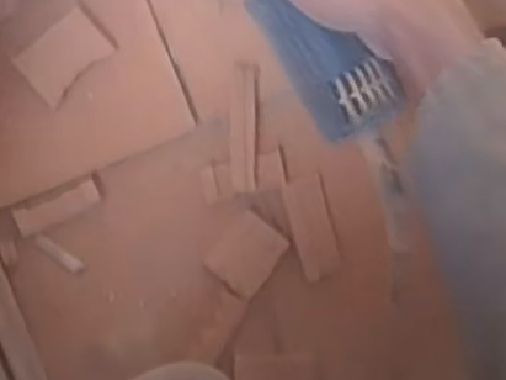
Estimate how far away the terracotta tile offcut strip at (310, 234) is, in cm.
63.3
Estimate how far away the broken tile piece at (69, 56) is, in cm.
60.2
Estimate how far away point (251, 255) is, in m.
0.62
